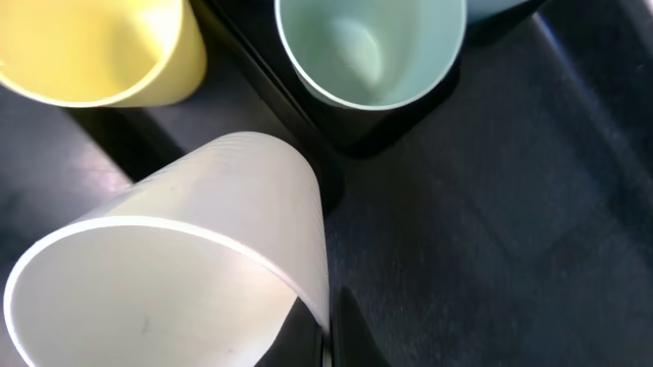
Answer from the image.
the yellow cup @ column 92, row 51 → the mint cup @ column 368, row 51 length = 14.9 cm
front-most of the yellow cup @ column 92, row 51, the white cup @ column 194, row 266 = the white cup
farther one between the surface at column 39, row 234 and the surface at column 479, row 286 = the surface at column 479, row 286
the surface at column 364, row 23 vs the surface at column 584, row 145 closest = the surface at column 364, row 23
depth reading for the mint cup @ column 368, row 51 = 20.6 cm
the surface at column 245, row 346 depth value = 11.1 cm
